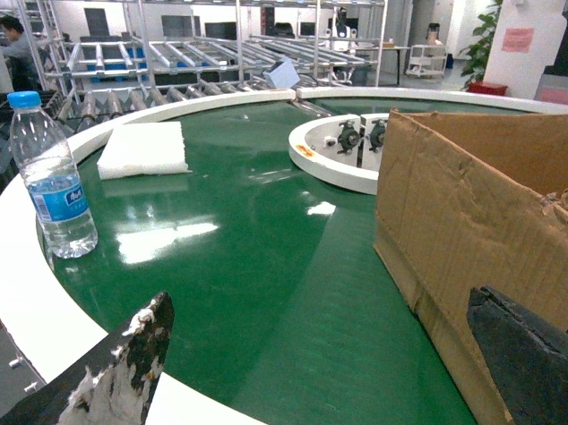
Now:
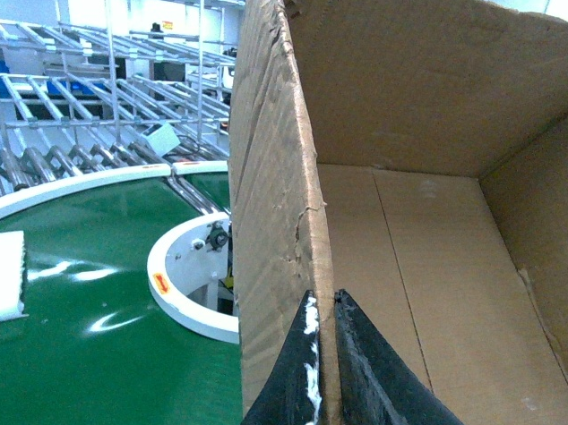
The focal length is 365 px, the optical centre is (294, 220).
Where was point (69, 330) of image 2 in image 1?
[227, 182]
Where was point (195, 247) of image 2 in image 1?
[328, 144]
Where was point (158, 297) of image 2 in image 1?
[302, 160]
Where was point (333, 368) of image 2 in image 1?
moved
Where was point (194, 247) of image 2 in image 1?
[327, 144]
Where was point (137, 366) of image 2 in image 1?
[290, 205]
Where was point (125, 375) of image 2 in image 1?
[281, 209]
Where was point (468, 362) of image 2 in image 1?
out of view
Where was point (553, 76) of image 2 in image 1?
out of view
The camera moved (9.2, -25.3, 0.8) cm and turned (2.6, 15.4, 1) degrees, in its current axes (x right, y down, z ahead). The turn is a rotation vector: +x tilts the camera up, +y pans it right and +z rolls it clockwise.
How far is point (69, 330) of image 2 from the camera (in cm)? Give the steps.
Match in image 1: (227, 182)
Lens distortion: small
With the camera's turn undone = (227, 182) rotated by (-2.6, -15.4, -1) degrees = (117, 198)
Shift in y = 198 - 330 = -132 px
Pixels from centre = 198 - 220 = -22 px
Depth = (focal length * move down - pixels from centre * move ahead) / shift = (365 * (-25.3) - (-22) * 0.8) / (-132) = (-9234.5 - (-17.6)) / (-132) = -9216.9 / (-132) = 69.8 cm
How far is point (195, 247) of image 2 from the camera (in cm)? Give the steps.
Match in image 1: (328, 144)
Lens distortion: small
With the camera's turn undone = (328, 144) rotated by (-2.6, -15.4, -1) degrees = (228, 161)
Shift in y = 161 - 247 = -86 px
Pixels from centre = 161 - 220 = -59 px
Depth = (focal length * move down - pixels from centre * move ahead) / shift = (365 * (-25.3) - (-59) * 0.8) / (-86) = (-9234.5 - (-47.2)) / (-86) = -9187.3 / (-86) = 106.8 cm
